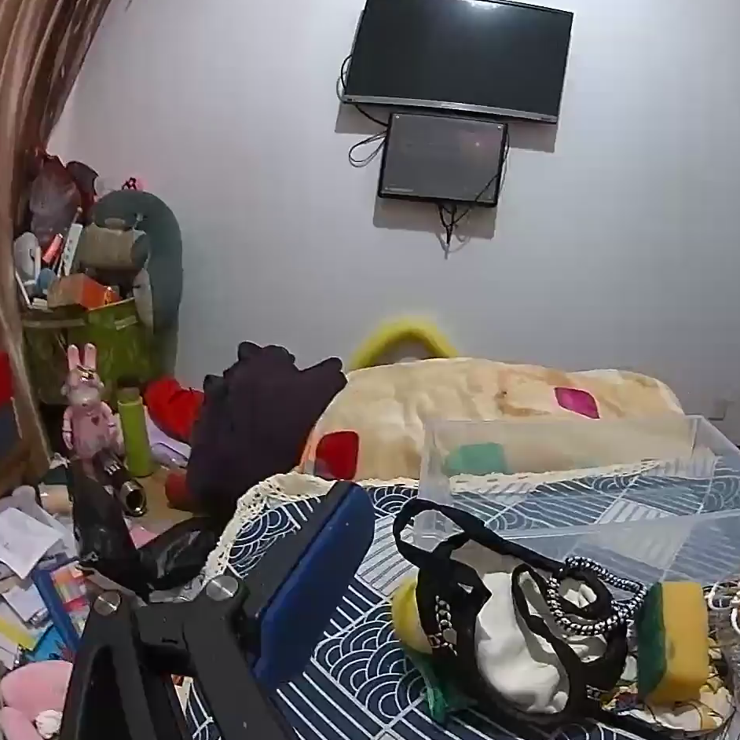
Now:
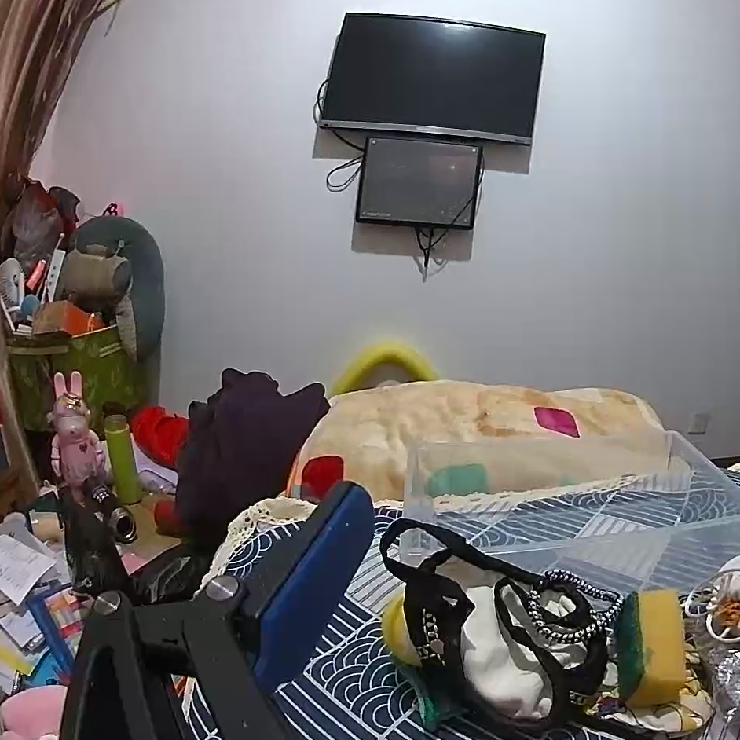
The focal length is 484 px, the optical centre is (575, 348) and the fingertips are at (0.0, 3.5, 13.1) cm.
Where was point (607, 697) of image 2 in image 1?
[625, 692]
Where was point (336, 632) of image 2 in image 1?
[344, 615]
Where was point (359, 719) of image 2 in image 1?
[364, 707]
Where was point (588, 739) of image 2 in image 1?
[603, 736]
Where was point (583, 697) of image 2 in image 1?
[600, 692]
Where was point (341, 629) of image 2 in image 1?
[349, 612]
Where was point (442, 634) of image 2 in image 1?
[456, 623]
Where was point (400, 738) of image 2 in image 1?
[406, 728]
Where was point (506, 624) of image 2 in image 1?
[523, 613]
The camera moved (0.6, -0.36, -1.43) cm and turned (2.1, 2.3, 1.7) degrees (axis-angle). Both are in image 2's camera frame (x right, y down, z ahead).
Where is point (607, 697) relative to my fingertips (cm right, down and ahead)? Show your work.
Match in image 1: (625, 692)
Lens distortion: too large to triangulate
Depth: about 22.1 cm
Right of the camera: about 1.8 cm
Down from the camera: about 19.7 cm
From the fingertips = (right, down, depth) - fingertips = (1.8, 19.7, 22.1) - (0.0, 3.5, 13.1) = (1.8, 16.2, 9.0) cm
Between the fingers? no
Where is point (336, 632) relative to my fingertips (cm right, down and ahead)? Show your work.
Match in image 1: (344, 615)
Lens distortion: too large to triangulate
Depth: about 26.0 cm
Right of the camera: about -16.5 cm
Down from the camera: about 19.6 cm
From the fingertips = (right, down, depth) - fingertips = (-16.5, 19.6, 26.0) - (0.0, 3.5, 13.1) = (-16.5, 16.1, 12.9) cm
Between the fingers? no
